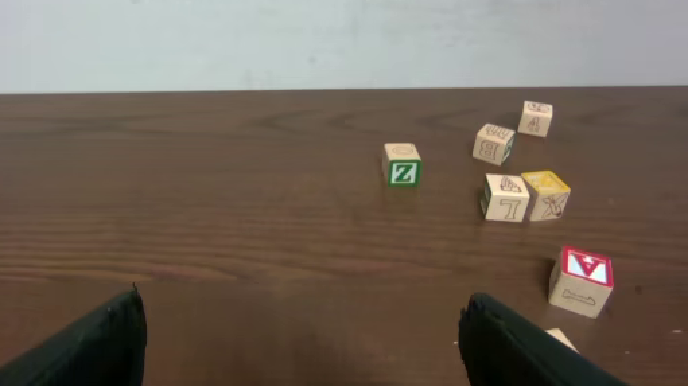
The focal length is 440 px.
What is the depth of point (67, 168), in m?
0.442
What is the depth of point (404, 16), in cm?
55.8
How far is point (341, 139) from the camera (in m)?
0.491
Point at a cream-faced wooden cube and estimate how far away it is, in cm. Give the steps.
Location: (580, 279)
Opposite edges: (572, 311), (591, 252)
Apparent span = sqrt((591 - 572)**2 + (311 - 252)**2) = 62 px
Real span ~ 4.2 cm
Distance = focal length * real span / apparent span = 440 * 4.2 / 62 = 29.8 cm
